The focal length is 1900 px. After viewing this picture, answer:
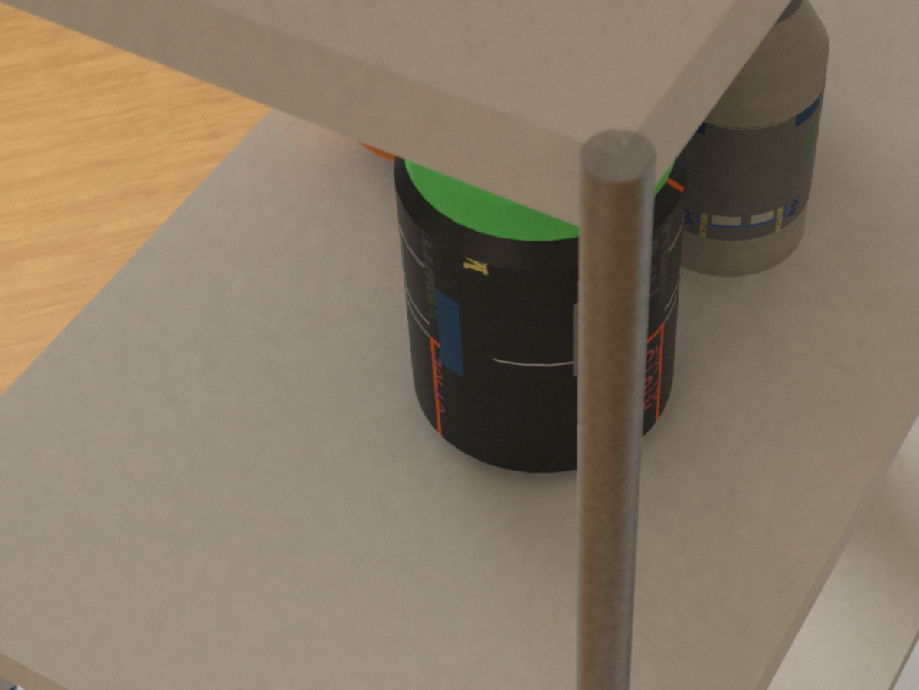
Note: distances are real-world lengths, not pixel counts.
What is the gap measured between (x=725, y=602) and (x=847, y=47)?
8.47 inches

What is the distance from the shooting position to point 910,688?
101.0cm

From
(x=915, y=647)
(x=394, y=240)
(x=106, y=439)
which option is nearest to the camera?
(x=106, y=439)

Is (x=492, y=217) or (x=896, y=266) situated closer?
(x=492, y=217)

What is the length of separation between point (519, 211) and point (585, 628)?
0.15 meters

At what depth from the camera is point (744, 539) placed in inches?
19.10

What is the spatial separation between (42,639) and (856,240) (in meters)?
0.26

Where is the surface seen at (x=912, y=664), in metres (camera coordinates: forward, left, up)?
(1.020, -0.243, -0.171)

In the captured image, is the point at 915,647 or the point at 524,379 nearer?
the point at 524,379

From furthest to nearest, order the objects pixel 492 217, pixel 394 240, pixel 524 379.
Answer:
pixel 394 240 → pixel 524 379 → pixel 492 217

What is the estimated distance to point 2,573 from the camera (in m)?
0.49

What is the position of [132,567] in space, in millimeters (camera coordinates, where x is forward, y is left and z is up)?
(488, 84, -57)

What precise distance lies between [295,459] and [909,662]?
60.3 centimetres

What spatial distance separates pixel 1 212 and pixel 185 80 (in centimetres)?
29.4

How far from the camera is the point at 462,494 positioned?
0.50 meters

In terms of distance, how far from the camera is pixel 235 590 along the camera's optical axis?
482mm

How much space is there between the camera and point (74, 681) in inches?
18.36

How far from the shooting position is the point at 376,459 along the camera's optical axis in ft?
1.66

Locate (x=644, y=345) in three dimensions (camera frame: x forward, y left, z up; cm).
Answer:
(24.9, -2.4, 0.0)

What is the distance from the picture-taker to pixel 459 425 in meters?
0.49

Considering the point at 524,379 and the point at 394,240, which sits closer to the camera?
the point at 524,379

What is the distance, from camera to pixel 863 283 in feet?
1.77

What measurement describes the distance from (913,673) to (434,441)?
0.58m
